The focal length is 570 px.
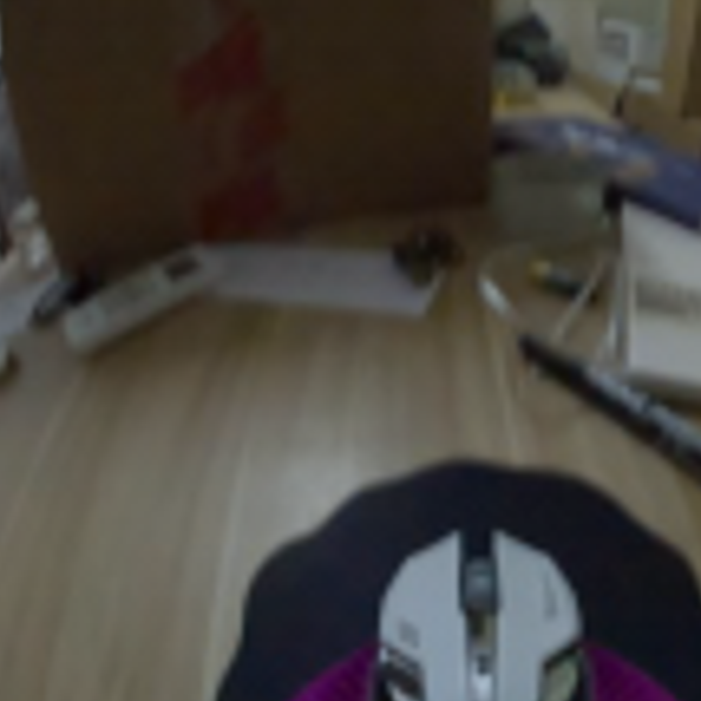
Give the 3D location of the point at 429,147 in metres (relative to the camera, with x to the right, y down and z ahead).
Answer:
(0.059, -0.172, 0.459)

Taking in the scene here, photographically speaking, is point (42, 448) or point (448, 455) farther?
point (42, 448)

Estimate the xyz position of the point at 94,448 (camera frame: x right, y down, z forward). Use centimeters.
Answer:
(-15.3, 5.1, 31.2)

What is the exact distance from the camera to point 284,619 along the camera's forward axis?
0.208m

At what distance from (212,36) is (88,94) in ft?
0.373

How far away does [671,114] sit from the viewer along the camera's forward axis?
5.820 feet

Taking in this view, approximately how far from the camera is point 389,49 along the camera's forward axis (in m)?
0.404

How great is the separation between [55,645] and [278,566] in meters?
0.118

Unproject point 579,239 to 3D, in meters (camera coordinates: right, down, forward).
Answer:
(0.174, -0.092, 0.417)

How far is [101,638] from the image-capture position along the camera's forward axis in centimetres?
21.2

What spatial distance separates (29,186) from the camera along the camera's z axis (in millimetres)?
444

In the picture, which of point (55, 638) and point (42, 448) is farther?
point (42, 448)

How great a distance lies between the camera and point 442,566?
13.8cm

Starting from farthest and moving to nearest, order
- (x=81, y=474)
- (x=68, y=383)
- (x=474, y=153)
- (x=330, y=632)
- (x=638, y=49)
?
(x=638, y=49)
(x=474, y=153)
(x=68, y=383)
(x=81, y=474)
(x=330, y=632)

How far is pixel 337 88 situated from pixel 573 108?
524mm

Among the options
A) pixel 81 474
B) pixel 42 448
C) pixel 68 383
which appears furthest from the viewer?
pixel 68 383

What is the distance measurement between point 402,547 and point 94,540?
157 millimetres

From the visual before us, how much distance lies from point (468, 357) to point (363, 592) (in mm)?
157

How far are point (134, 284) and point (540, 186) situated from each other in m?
0.322

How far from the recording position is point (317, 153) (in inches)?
17.98

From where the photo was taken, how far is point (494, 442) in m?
0.269

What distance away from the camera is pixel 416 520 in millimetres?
236

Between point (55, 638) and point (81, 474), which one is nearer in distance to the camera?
point (55, 638)
